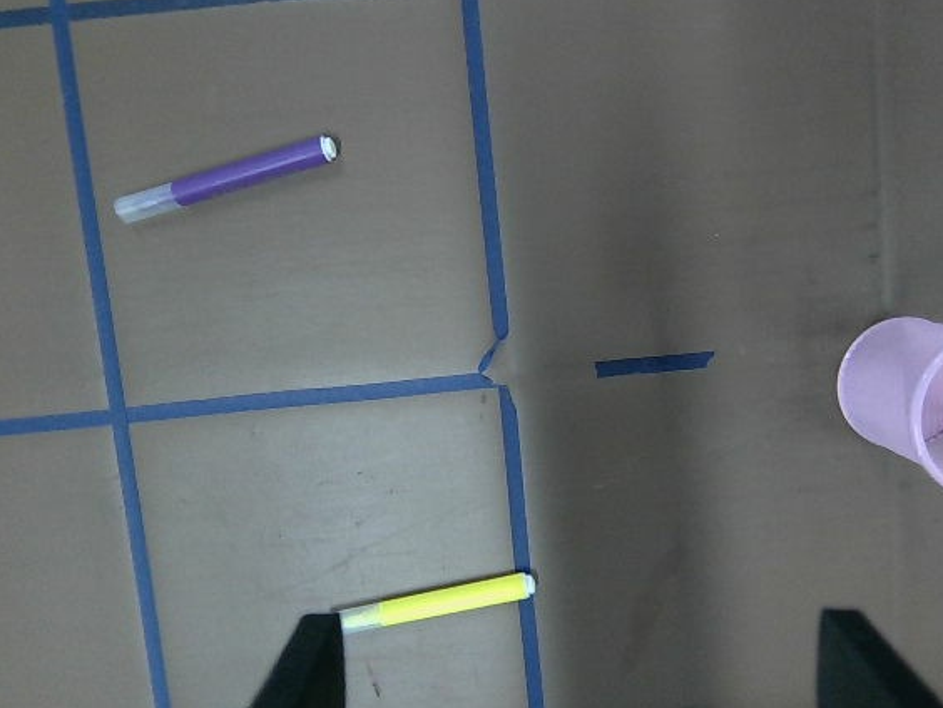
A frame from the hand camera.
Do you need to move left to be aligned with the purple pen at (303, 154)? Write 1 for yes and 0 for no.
1
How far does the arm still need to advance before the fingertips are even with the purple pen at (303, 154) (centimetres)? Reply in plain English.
Around 31.0 cm to go.
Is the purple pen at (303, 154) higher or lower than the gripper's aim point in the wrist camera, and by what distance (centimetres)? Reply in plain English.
Target offset 13.5 cm up.
